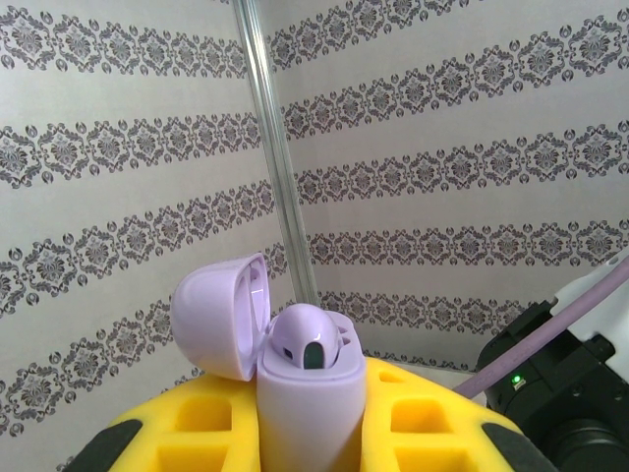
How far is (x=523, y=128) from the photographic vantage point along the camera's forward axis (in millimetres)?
562

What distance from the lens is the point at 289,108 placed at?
767mm

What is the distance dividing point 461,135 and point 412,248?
215 mm

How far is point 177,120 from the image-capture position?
0.626m

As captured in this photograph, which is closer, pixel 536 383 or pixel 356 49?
pixel 536 383

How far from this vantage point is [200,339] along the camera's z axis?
0.066 metres

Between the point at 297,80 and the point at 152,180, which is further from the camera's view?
the point at 297,80

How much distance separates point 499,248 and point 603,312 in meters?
0.478

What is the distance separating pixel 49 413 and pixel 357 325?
0.563m

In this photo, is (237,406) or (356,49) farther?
(356,49)

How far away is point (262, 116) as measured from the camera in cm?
77.8

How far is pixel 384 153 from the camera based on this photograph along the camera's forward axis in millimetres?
689

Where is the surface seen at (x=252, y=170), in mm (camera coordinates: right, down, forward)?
(-110, -135, 764)

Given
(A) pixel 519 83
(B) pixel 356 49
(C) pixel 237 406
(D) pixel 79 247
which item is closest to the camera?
(C) pixel 237 406

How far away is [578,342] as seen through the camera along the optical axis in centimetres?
18.5

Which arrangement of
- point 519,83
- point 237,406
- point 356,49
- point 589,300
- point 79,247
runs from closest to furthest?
point 237,406 → point 589,300 → point 79,247 → point 519,83 → point 356,49

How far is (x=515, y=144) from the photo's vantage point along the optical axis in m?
0.574

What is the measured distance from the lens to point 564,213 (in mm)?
565

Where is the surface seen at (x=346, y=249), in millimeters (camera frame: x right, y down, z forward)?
(79, 20, 794)

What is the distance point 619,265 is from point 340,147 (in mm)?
587

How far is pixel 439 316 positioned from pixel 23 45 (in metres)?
0.745

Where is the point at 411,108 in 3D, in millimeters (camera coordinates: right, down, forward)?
(172, -217, 640)

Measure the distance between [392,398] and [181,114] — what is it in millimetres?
651
